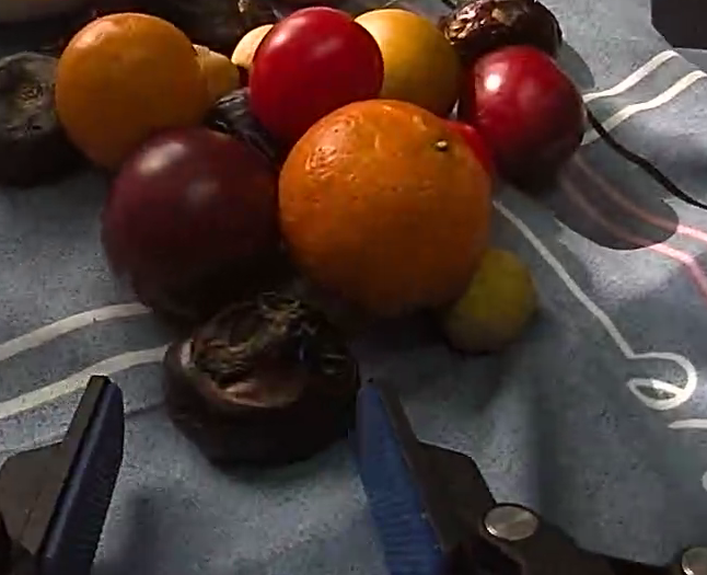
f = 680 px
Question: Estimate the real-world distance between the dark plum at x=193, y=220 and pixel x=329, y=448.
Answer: 5.2 cm.

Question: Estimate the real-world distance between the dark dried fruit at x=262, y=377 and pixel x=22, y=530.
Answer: 5.6 cm.

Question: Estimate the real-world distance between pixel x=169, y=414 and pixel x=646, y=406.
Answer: 10.6 cm.

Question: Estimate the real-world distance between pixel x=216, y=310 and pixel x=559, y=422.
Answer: 7.4 cm.

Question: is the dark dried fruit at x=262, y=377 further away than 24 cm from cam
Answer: No.

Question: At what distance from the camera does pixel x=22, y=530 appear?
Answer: 7.5 cm.

